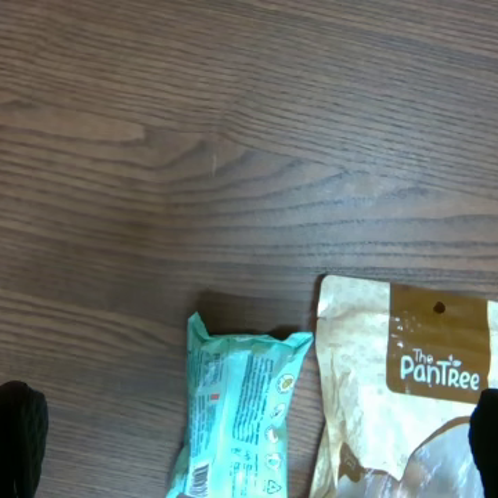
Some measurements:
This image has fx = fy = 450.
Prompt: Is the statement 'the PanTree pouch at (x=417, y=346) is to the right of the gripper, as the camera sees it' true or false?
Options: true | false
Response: true

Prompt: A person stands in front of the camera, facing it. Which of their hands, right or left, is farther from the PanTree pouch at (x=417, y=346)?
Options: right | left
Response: right

